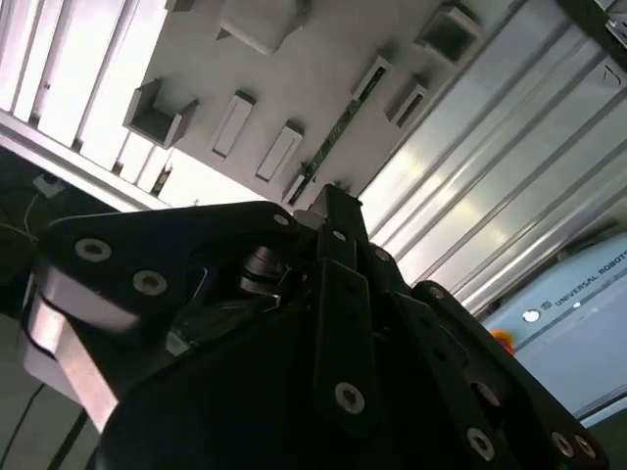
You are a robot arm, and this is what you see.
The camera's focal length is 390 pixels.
[request] nearer the camera? the surface at (477,228) or the surface at (210,68)
[1] the surface at (477,228) [2] the surface at (210,68)
[reply] 2
[request] How much more depth does the surface at (165,226) have than the surface at (469,451)?
[1] 28 mm [2] 61 mm
[reply] 1
[request] How far from the camera would you say the surface at (118,204) is?
[1] 634 mm [2] 384 mm
[reply] 2
[request] What's the z-distance of the surface at (270,79) from the camera?
[1] 599 mm [2] 310 mm
[reply] 2
[request] How far away does the surface at (193,129) sit from the point where this was shot?
[1] 179 mm [2] 96 mm [3] 334 mm [4] 624 mm
[reply] 3
[request] Say how far the surface at (210,68) is from the surface at (469,451).
[1] 149 mm [2] 314 mm
[reply] 2
